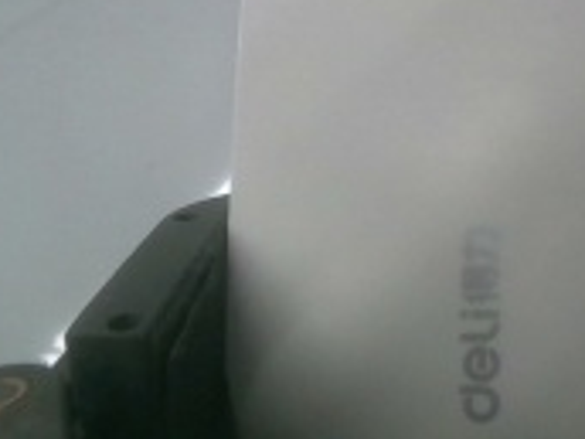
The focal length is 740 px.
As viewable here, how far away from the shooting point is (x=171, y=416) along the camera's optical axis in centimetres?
7.3

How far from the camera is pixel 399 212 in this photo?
8.8 centimetres

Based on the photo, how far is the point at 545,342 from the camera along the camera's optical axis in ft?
0.276

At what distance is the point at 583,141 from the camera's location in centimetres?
8.6

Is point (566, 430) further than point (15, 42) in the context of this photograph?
No

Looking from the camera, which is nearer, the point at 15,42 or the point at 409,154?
the point at 409,154

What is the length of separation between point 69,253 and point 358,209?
0.188 ft

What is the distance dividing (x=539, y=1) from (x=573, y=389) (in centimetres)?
4.8

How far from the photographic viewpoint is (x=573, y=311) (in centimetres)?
8.4

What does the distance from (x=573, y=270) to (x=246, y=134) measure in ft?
0.140

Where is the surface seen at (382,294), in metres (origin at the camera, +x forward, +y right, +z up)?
(0.087, 0.011, -0.009)

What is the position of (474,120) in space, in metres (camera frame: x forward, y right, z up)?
(0.088, 0.022, 0.012)

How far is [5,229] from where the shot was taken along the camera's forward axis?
0.413 ft

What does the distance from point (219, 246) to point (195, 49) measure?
49 mm

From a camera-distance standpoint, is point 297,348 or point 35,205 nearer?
point 297,348

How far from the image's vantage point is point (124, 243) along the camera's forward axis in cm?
12.5

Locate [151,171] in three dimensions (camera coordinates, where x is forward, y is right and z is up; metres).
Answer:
(0.125, -0.022, 0.008)

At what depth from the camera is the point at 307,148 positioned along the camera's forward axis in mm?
90

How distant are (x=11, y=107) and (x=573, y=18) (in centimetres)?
8.9

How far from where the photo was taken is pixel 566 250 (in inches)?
3.34
